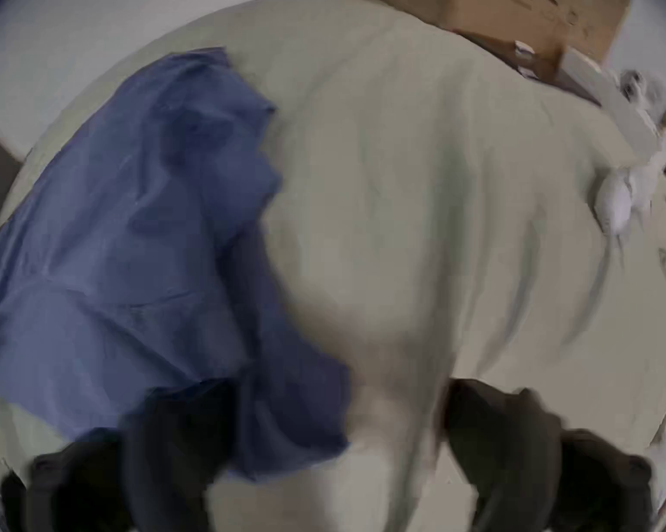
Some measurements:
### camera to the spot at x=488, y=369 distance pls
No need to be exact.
9 centimeters

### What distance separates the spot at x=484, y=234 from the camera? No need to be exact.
11 centimeters

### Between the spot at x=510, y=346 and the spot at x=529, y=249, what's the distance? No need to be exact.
5 centimeters

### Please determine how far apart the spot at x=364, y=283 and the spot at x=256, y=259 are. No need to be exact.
5 centimeters

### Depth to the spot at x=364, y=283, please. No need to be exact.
10 centimeters

